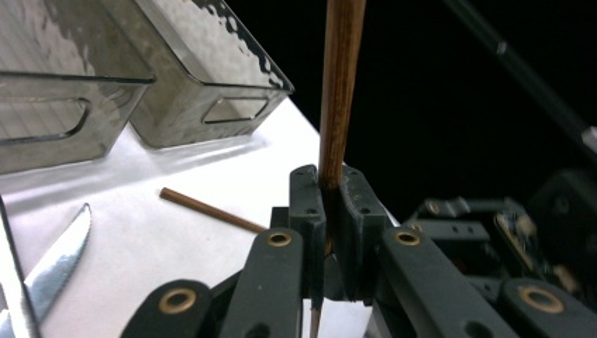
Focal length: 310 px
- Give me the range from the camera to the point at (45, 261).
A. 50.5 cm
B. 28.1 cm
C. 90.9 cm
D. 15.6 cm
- D
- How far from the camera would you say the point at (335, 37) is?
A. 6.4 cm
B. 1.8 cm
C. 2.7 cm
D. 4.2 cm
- A
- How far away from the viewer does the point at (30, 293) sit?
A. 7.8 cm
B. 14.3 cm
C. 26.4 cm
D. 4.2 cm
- B
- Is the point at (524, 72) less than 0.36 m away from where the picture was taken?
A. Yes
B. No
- B
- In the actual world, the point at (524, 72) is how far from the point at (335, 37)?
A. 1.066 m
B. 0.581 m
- A
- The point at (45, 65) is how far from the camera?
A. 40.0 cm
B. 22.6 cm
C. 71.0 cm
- B
